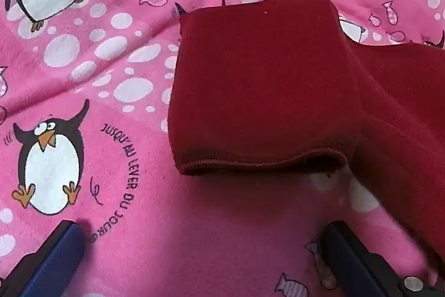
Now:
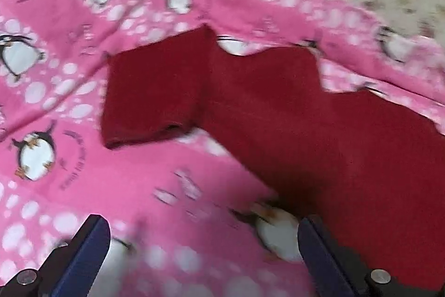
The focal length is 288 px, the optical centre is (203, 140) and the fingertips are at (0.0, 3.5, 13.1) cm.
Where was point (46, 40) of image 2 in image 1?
out of view
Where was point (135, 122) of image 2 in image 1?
[233, 130]
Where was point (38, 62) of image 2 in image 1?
[73, 6]
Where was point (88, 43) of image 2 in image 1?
out of view
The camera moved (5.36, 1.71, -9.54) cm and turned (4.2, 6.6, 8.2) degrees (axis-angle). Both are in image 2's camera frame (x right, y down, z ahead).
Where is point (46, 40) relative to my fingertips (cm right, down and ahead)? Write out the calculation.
Same point in image 1: out of view, so can't triangulate
Depth ≈ 25.8 cm
Right of the camera ≈ -16.7 cm
Down from the camera ≈ -10.6 cm
From the fingertips = (right, down, depth) - fingertips = (-16.7, -10.6, 25.8) - (0.0, 3.5, 13.1) = (-16.7, -14.1, 12.7) cm
If I closed now, would that point be between the fingertips? no
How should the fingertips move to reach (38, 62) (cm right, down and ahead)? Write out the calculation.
Same point in image 1: (73, 6)
Lens distortion: too large to triangulate
Depth ≈ 24.6 cm
Right of the camera ≈ -16.6 cm
Down from the camera ≈ -7.8 cm
From the fingertips = (right, down, depth) - fingertips = (-16.6, -7.8, 24.6) - (0.0, 3.5, 13.1) = (-16.6, -11.3, 11.5) cm
If I closed now, would that point be between the fingertips? no
